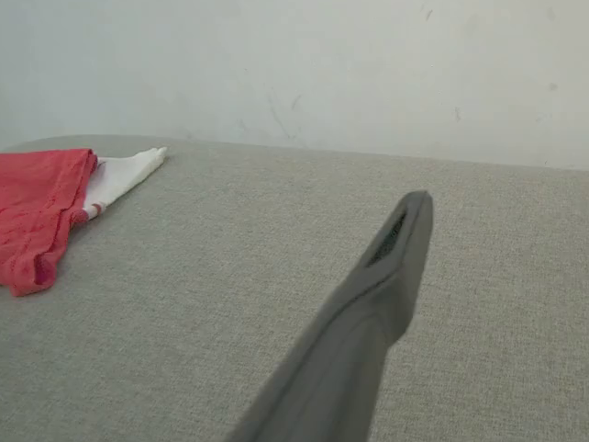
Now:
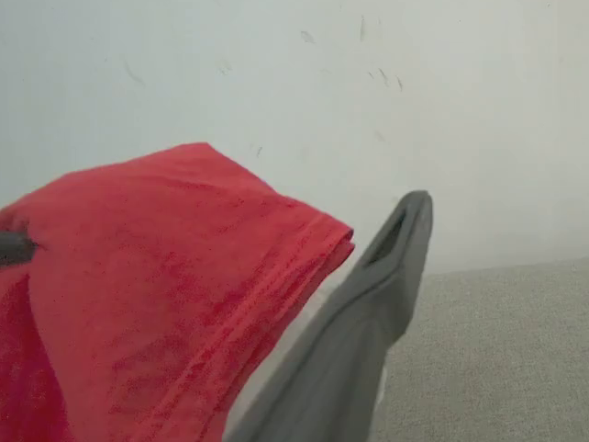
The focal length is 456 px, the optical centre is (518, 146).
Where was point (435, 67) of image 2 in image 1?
out of view
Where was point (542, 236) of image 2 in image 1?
out of view
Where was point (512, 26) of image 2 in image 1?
out of view
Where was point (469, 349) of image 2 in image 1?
out of view
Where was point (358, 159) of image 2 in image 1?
[524, 36]
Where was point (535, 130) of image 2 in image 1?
out of view
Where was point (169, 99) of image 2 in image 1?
out of view
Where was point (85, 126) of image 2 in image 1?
out of view
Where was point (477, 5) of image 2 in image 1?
out of view
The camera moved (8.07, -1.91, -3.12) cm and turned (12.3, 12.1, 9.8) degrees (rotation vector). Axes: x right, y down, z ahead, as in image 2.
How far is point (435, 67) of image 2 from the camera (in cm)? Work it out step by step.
Match in image 1: out of view, so can't triangulate
Estimated depth ≈ 55.3 cm
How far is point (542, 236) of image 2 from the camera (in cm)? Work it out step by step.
Match in image 1: out of view, so can't triangulate
Estimated depth ≈ 63.6 cm
